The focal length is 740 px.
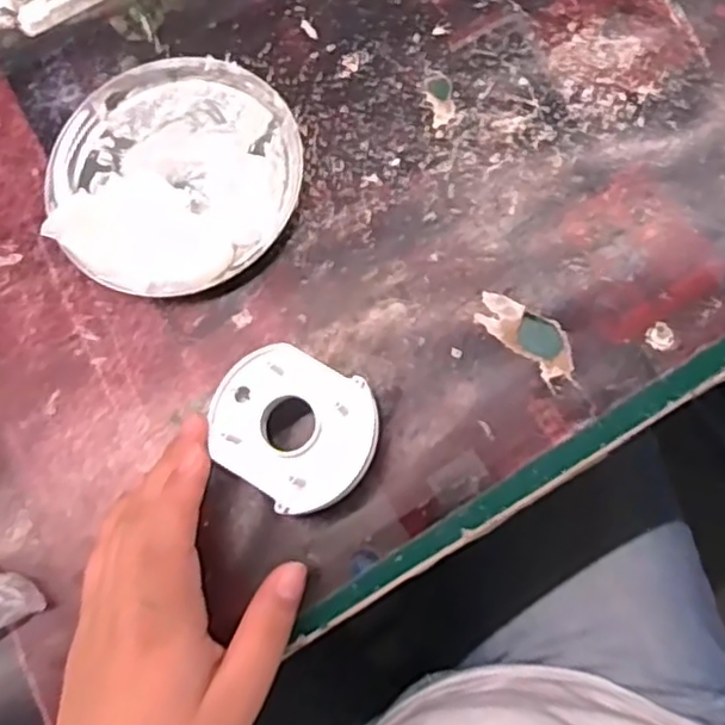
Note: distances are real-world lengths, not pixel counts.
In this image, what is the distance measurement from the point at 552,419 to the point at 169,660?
0.596 ft

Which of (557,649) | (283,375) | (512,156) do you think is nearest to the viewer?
(283,375)

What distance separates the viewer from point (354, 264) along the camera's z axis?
1.198 feet

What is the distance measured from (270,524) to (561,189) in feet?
0.699

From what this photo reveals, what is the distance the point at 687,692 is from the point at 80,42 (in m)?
0.525

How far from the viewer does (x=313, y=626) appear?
338 millimetres

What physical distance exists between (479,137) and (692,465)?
0.750m

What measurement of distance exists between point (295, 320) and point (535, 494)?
139 mm

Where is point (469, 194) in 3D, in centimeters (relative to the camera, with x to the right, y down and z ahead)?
(5.4, -8.5, 36.5)

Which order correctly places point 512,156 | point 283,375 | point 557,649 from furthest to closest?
point 557,649 > point 512,156 > point 283,375

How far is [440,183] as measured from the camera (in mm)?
368

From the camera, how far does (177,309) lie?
1.227 feet

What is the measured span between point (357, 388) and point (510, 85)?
0.595 ft

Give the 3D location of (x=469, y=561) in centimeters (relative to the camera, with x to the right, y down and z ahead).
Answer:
(12.4, 22.2, 87.2)

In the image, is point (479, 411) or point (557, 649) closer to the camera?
point (479, 411)

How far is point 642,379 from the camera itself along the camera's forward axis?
1.105 feet

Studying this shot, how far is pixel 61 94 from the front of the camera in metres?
0.406

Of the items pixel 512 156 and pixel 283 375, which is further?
pixel 512 156

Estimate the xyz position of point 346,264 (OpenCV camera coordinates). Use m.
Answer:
(-0.008, -0.050, 0.366)

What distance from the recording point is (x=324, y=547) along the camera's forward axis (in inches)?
13.44

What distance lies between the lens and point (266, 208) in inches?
14.74

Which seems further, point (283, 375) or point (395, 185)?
point (395, 185)

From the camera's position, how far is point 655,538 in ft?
1.693
